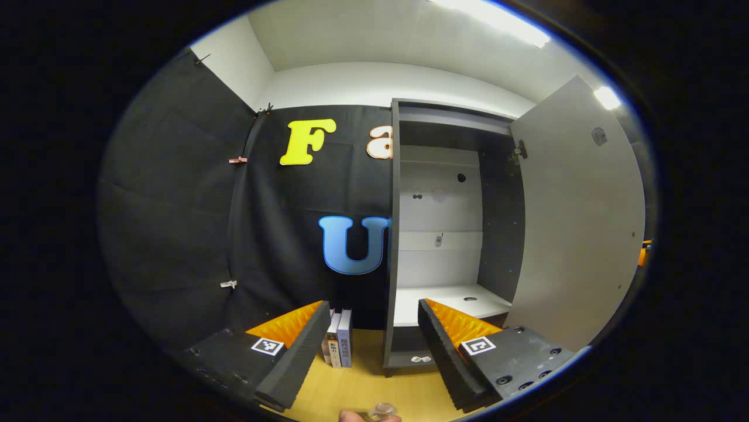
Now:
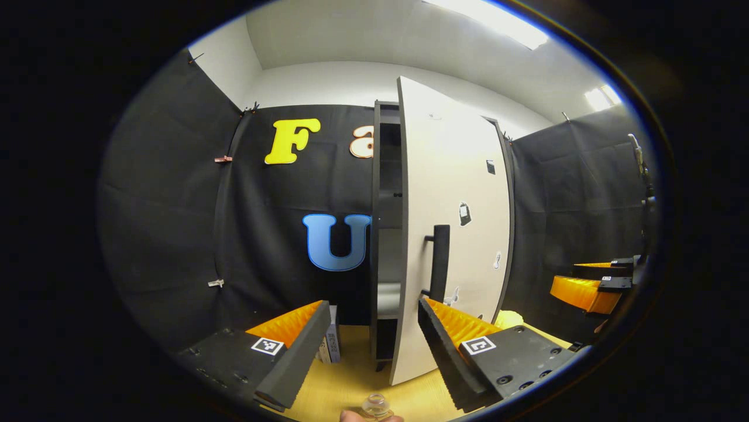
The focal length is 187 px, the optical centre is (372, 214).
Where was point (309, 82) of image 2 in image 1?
[323, 83]
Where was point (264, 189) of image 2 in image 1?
[280, 190]
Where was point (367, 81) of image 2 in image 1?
[379, 81]
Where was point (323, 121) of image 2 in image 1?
[338, 121]
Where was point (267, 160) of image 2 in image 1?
[282, 161]
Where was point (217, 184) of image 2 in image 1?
[232, 185]
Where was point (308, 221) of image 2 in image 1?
[324, 223]
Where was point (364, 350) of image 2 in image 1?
[377, 355]
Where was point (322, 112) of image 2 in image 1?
[337, 112]
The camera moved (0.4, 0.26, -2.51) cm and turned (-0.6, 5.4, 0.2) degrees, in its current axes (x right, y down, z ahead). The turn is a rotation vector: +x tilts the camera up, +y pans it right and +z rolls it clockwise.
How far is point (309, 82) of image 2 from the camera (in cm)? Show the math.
Same point in image 1: (323, 83)
Lens distortion: too large to triangulate
Depth by eye: about 92.3 cm
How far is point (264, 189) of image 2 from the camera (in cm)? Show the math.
Same point in image 1: (280, 190)
Lens distortion: too large to triangulate
Depth by eye: about 82.2 cm
